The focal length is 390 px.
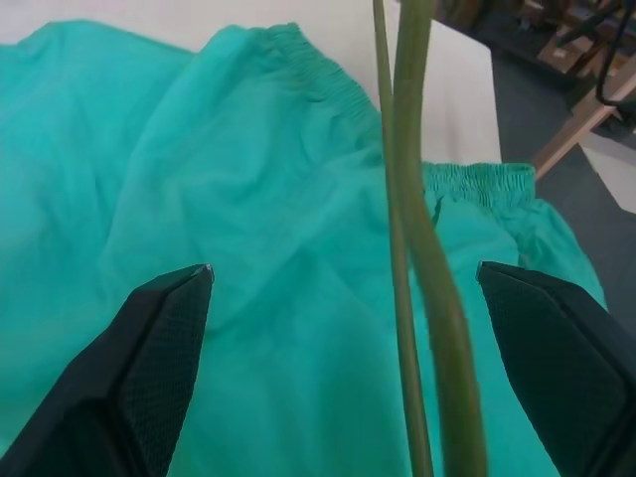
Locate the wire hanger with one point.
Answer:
(412, 248)

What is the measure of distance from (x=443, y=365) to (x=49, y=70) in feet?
0.78

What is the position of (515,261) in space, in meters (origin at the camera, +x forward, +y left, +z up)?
(0.225, -0.114, -0.012)

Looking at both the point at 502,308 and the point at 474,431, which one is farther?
the point at 502,308

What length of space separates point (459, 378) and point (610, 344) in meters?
0.02

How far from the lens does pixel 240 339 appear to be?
0.480 feet

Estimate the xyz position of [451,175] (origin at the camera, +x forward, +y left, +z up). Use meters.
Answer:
(0.262, -0.089, 0.044)

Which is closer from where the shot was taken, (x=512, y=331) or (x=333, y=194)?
(x=512, y=331)

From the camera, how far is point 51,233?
148mm

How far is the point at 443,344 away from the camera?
0.236 ft

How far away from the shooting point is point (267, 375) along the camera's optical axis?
5.57 inches

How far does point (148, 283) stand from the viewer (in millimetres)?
82

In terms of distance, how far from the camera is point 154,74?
0.22 m

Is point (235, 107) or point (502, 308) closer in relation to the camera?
point (502, 308)

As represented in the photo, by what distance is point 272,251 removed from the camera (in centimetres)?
16.8

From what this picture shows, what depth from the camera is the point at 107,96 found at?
0.20 meters

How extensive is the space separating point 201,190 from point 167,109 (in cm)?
5.4

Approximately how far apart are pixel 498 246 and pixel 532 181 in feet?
0.21
